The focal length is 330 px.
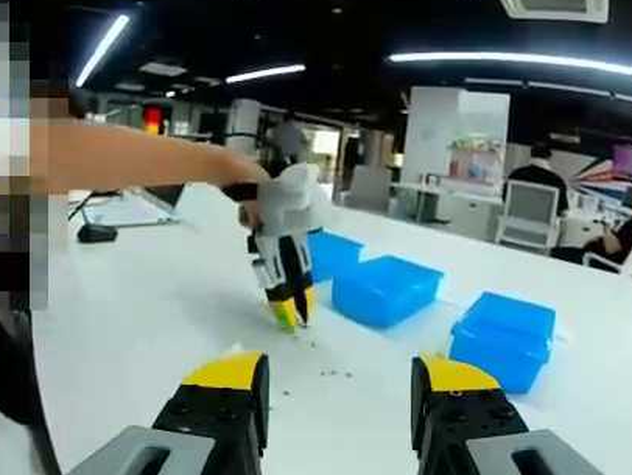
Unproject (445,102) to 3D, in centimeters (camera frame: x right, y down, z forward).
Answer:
(194.8, -201.5, 438.8)

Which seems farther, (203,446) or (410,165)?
(410,165)

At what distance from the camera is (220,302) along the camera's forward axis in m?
0.472

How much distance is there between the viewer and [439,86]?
14.559 ft

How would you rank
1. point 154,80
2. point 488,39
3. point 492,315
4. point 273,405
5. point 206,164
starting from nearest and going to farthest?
point 273,405
point 206,164
point 492,315
point 488,39
point 154,80

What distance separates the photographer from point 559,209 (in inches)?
82.03

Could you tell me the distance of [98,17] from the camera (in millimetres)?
2846

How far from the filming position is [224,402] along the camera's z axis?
0.267 feet

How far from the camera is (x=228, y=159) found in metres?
0.400

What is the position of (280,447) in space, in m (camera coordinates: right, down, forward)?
(-0.031, 0.174, 0.232)

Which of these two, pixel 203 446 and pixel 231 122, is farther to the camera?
pixel 231 122

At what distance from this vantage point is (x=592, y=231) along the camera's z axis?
2125 millimetres

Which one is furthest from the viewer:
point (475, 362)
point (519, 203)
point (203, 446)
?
point (519, 203)

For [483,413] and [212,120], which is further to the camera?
[212,120]

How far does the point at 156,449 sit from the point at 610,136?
5.975 meters

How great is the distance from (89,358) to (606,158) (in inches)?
234.27

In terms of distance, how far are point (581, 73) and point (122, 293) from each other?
4.891m

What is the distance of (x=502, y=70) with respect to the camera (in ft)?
11.921

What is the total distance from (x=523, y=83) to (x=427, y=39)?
197.2cm

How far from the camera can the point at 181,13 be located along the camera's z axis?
3.095 metres

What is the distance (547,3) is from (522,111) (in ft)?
10.496

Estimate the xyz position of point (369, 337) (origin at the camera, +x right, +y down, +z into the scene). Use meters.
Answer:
(0.070, 0.134, 0.423)

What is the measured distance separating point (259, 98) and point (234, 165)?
4.963m
